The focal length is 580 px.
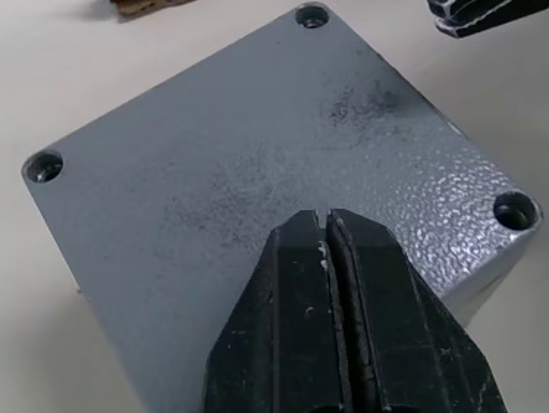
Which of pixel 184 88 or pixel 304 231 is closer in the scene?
pixel 304 231

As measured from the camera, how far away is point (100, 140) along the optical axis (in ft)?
0.41

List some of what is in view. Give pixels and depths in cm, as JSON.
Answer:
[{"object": "lid", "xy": [284, 185], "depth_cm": 11.3}]

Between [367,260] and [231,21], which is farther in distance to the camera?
[231,21]

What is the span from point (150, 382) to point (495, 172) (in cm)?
7.2

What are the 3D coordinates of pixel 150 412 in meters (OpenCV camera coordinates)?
(-0.020, 0.033, 0.094)

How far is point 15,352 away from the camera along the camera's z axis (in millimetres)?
159

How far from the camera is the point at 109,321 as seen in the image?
0.10m

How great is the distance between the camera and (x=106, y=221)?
0.11 metres

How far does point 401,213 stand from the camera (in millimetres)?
107

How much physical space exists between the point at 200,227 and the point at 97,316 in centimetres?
2.4

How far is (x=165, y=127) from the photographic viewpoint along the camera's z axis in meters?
0.12

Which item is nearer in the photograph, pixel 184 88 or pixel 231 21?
pixel 184 88

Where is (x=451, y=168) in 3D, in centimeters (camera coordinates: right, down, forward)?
(3.4, -0.7, 11.0)

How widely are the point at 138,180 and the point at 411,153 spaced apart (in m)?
0.06

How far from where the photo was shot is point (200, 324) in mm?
100

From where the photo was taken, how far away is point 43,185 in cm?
11.9

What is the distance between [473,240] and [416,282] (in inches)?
1.36
